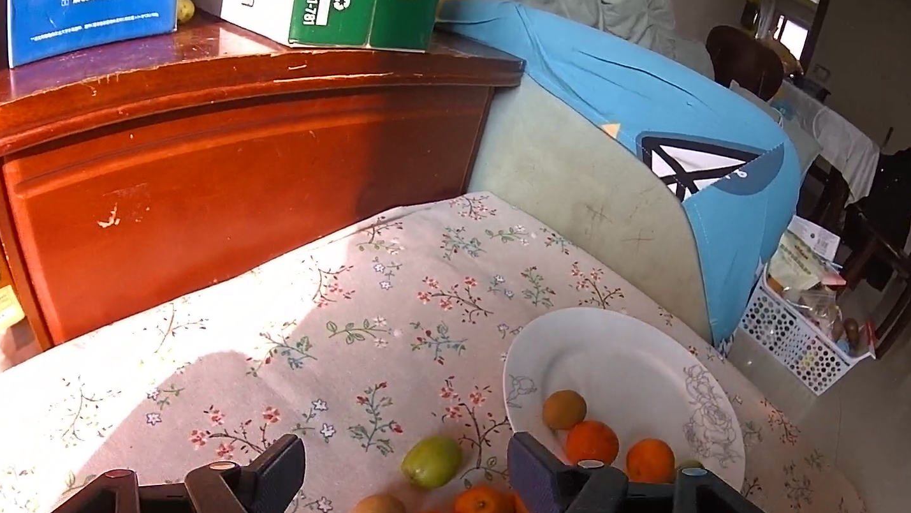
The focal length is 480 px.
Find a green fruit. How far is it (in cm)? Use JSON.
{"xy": [431, 462], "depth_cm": 24.4}
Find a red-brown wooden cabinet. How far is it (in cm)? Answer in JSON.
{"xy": [216, 175], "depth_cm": 29.3}
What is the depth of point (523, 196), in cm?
49.0
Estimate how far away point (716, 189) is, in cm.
33.7
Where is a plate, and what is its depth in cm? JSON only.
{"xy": [630, 347], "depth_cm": 36.1}
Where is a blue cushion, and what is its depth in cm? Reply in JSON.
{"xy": [662, 104], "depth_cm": 34.4}
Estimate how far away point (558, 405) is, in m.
0.28
